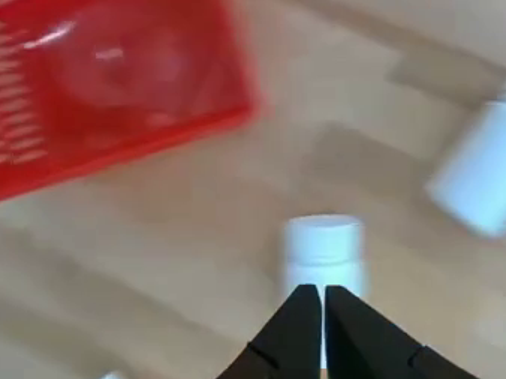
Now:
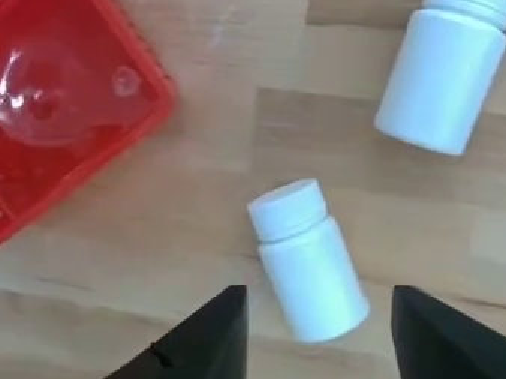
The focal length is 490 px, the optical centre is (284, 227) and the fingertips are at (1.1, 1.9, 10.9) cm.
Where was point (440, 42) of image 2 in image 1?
out of view
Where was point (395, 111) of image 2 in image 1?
[450, 183]
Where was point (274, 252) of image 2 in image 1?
[300, 274]
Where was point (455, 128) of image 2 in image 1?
[501, 215]
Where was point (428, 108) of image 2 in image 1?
[481, 190]
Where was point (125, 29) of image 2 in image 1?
[229, 29]
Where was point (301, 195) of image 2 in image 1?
[343, 230]
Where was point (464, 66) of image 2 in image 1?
out of view
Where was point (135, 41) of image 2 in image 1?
[234, 42]
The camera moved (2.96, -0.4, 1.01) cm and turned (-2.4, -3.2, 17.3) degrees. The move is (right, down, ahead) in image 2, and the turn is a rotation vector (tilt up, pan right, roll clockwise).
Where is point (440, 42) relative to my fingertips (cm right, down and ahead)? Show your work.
In image 1: out of view, so can't triangulate
Depth: about 18.6 cm
Right of the camera = (x - centre x) * depth / focal length = (440 - 284) * 18.6 / 490 = 5.9 cm
Down from the camera = (y - centre y) * depth / focal length = (42 - 227) * 18.6 / 490 = -7.0 cm
Offset = (right, down, depth) - fingertips = (5.9, -7.0, 18.6) - (1.1, 1.9, 10.9) = (4.8, -8.9, 7.7) cm
Between the fingers? no
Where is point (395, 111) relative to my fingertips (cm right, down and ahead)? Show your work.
In image 1: (450, 183)
Lens distortion: small
Without the rotation = (450, 183) rotated by (2.4, 3.2, -17.3) degrees = (457, 109)
Disparity in x = 457 - 395 = 62 px
Pixels from centre = 457 - 284 = 173 px
Depth = (focal length * move right - pixels from centre * move ahead) / disparity = (490 * 2.96 - 173 * 1.01) / 62 = (1450.4 - 174.73) / 62 = 1275.67 / 62 = 20.6 cm
Right of the camera = (x - centre x) * depth / focal length = (395 - 284) * 20.6 / 490 = 4.7 cm
Down from the camera = (y - centre y) * depth / focal length = (111 - 227) * 20.6 / 490 = -4.9 cm
Offset = (right, down, depth) - fingertips = (4.7, -4.9, 20.6) - (1.1, 1.9, 10.9) = (3.6, -6.8, 9.7) cm
Between the fingers? no
